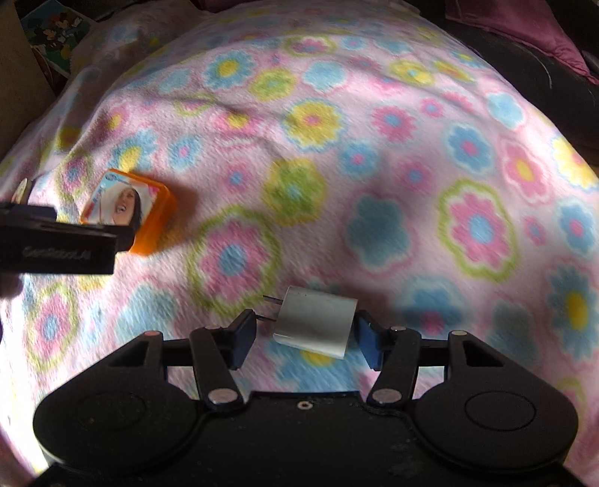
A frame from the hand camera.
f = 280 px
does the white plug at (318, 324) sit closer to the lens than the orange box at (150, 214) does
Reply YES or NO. YES
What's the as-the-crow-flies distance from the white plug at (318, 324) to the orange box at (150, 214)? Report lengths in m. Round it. Somewhere around 0.14m.
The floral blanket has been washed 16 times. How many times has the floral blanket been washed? 16 times
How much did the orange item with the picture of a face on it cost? I can't tell its price from the photo.
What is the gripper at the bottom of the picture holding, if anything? A small white block-shaped object with thin prongs
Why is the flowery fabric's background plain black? It isn't black; it's pale pink
